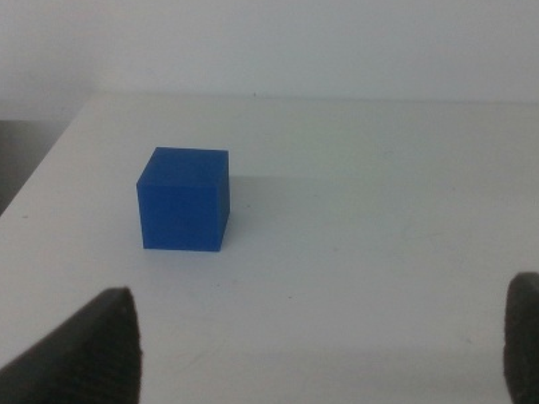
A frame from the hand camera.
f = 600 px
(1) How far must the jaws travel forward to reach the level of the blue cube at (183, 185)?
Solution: 0.255 m from the fingertips.
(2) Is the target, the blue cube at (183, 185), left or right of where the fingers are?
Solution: Going by the photo, left.
